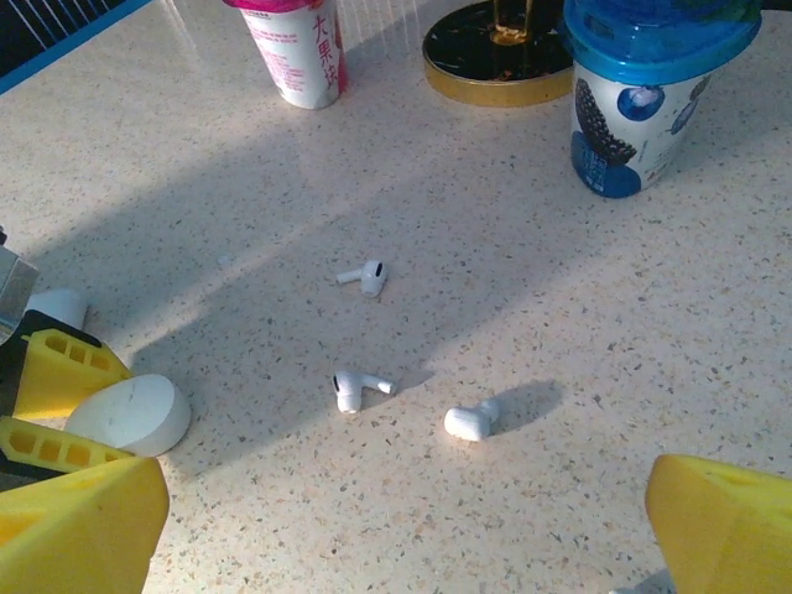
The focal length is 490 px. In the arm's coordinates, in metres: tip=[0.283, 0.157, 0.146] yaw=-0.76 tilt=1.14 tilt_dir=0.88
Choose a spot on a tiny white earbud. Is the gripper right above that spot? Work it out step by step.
Tiny white earbud: pixel (373, 277)
Spot straight below the gripper: (452, 589)
Offset right in the picture ≈ -0.034 m
Offset up in the picture ≈ 0.161 m
Picture right, in the arm's axes = (cos(yaw), sin(yaw)) = (cos(-0.76), sin(-0.76)) = (0.725, -0.689)
Picture up, in the arm's axes = (-sin(yaw), cos(yaw)) = (0.689, 0.725)
Move = offset right × picture right + offset up × picture up = -0.034 × (0.725, -0.689) + 0.161 × (0.689, 0.725) = (0.086, 0.140) m
Goal = tip + move = (0.283, 0.157) + (0.086, 0.140) = (0.369, 0.297) m
Length of the move = √(0.086² + 0.140²) = 0.164 m
Lined up (within 0.02 m)? 0.164 ≥ 0.02, so no
